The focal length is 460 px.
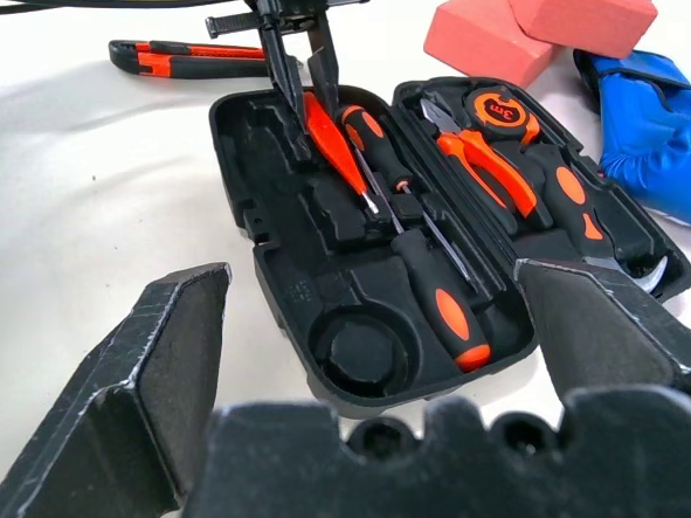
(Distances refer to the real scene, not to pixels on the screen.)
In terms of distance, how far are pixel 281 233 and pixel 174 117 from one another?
0.141 metres

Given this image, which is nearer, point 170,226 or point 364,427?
point 364,427

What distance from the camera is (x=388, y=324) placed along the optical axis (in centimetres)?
24.5

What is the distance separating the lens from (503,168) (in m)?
0.331

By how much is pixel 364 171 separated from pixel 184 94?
0.160m

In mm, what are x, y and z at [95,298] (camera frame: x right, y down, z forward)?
(-128, 20, 235)

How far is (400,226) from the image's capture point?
0.944 ft

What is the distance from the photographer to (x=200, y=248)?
268 mm

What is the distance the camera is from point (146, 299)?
72 millimetres

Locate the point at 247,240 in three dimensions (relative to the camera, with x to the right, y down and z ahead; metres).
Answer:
(-0.059, -0.011, 0.279)

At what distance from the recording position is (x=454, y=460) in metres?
0.048

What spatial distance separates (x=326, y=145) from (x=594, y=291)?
248mm

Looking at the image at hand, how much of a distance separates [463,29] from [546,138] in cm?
13.6

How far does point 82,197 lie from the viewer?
0.275m

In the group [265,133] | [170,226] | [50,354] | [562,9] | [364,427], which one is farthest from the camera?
[562,9]

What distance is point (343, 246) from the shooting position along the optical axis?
0.899 ft

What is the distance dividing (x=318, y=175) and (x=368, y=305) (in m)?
0.105

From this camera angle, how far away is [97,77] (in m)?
0.350

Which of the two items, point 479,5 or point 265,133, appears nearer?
point 265,133

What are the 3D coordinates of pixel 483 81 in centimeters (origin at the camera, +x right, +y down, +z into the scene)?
(12.1, -15.5, 40.6)

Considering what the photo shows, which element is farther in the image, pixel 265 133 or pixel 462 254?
pixel 265 133

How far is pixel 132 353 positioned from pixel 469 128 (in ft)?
1.158

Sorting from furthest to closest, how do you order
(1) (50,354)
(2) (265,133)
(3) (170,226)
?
(2) (265,133), (3) (170,226), (1) (50,354)
